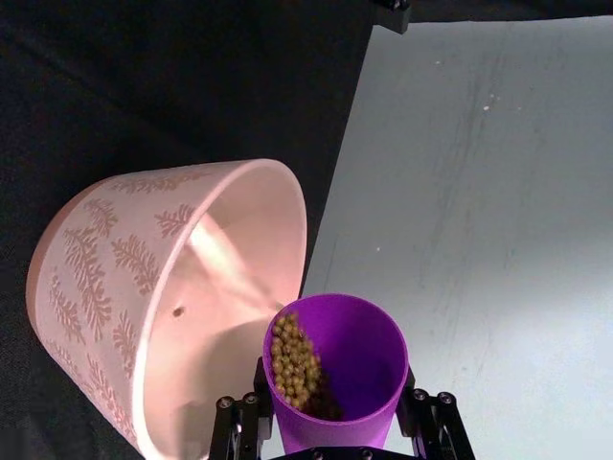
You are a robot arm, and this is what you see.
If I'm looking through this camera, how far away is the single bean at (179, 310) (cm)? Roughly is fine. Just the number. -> 23
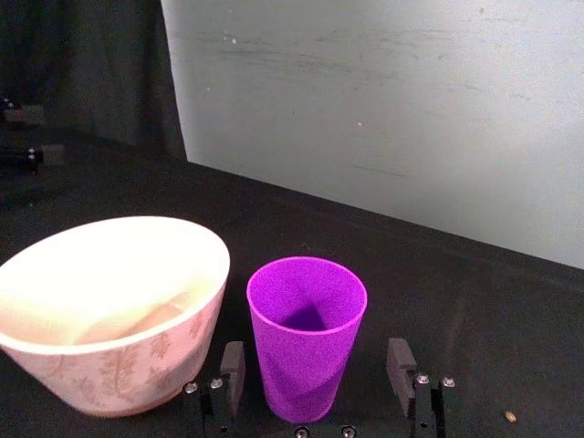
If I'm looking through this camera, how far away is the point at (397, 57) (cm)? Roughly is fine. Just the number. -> 65
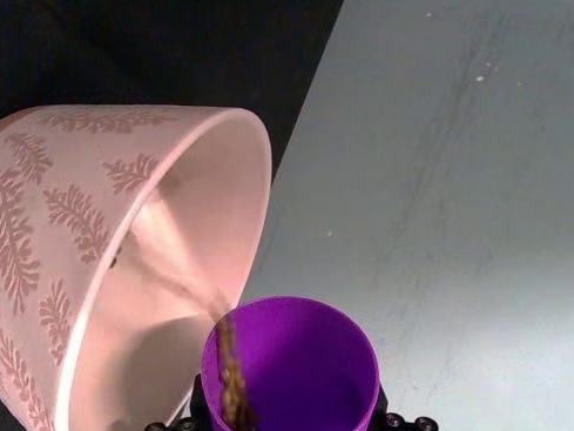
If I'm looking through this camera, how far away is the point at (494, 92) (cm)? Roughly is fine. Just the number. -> 77
